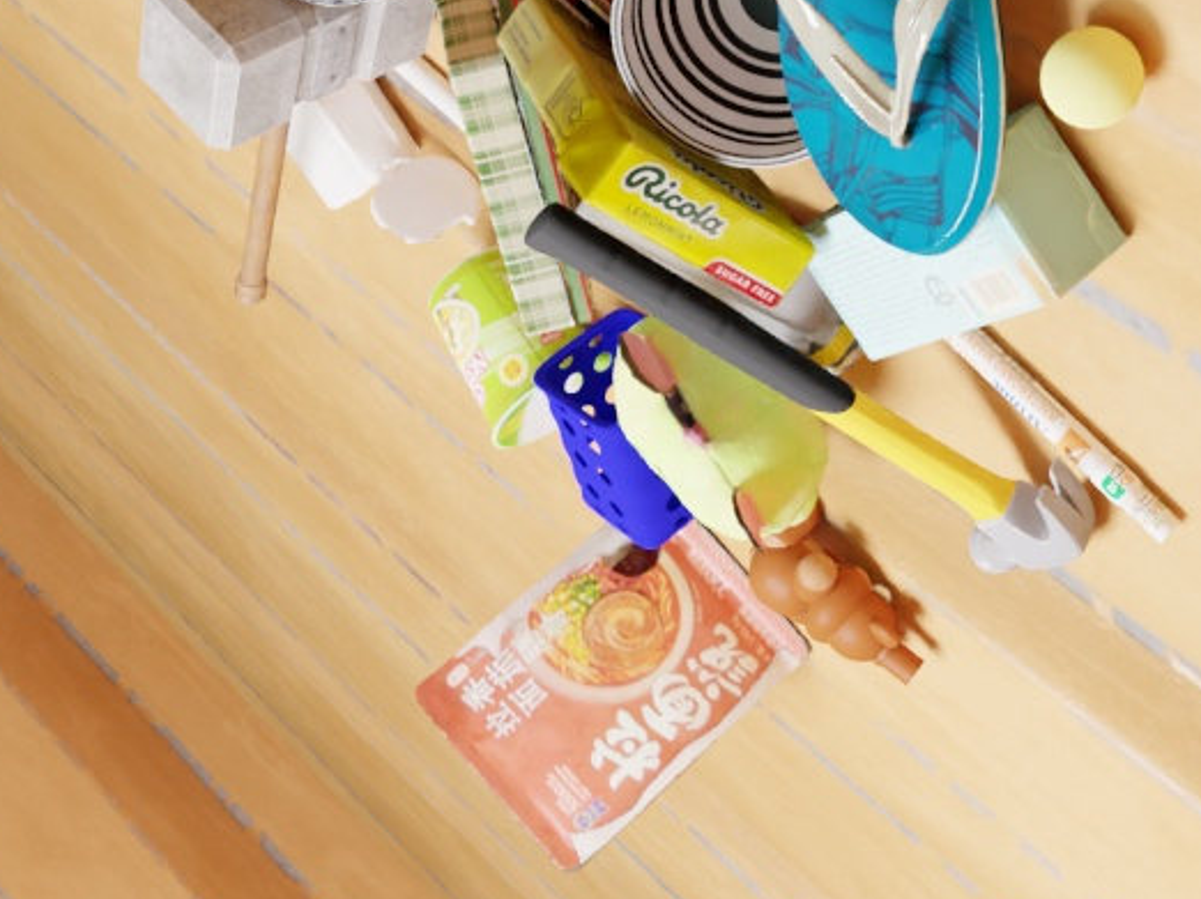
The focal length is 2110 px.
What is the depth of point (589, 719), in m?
1.387
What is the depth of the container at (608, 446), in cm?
132.6
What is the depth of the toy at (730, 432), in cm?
114.7
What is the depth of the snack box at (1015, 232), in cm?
96.1
